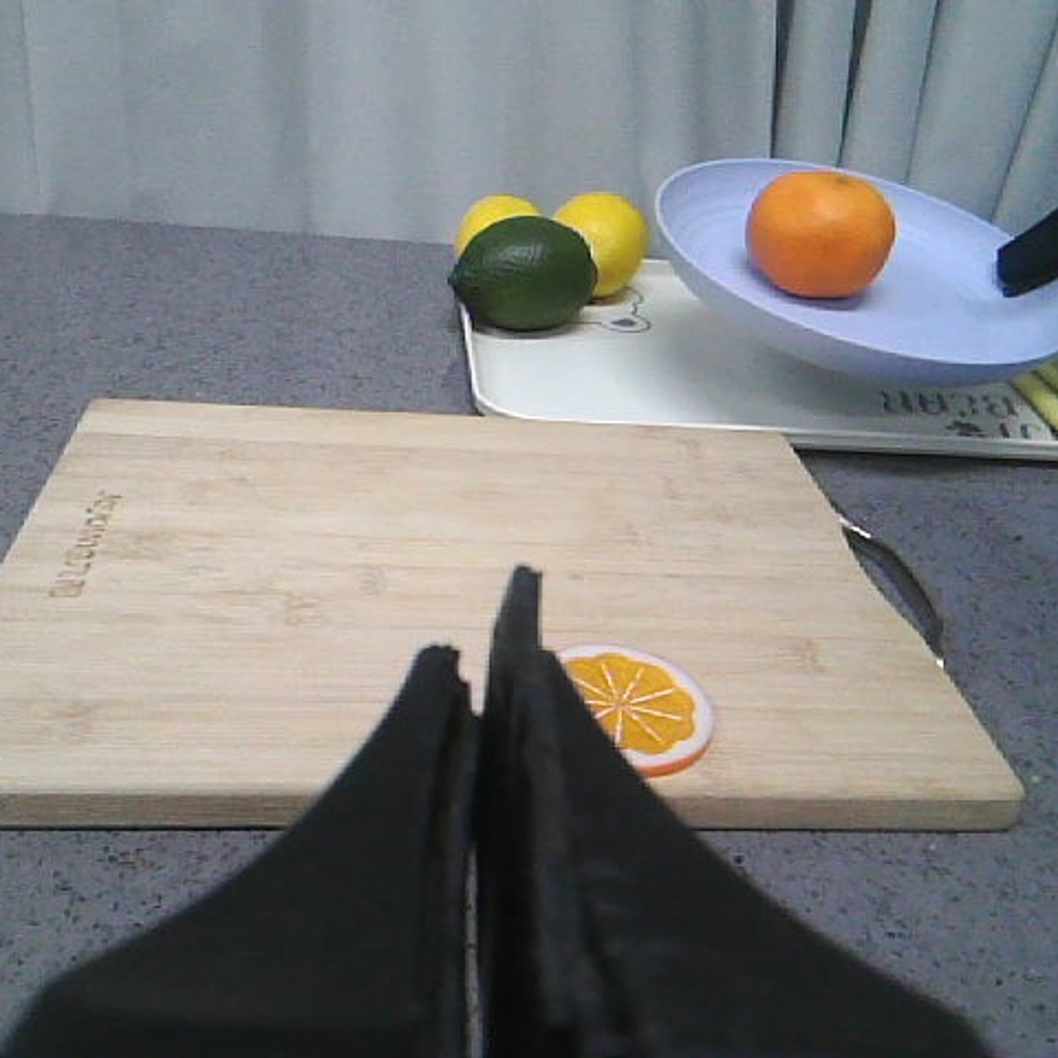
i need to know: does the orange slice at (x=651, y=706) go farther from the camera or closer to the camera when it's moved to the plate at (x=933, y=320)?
farther

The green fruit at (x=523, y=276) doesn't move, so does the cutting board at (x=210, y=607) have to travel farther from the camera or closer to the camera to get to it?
farther

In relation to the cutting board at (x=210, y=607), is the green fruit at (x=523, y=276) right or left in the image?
right

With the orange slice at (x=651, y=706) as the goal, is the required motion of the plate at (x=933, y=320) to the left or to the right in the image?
left

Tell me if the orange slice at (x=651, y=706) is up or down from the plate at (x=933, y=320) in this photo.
down

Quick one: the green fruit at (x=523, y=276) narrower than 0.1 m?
yes

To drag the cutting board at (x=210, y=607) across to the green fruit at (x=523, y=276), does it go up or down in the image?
up

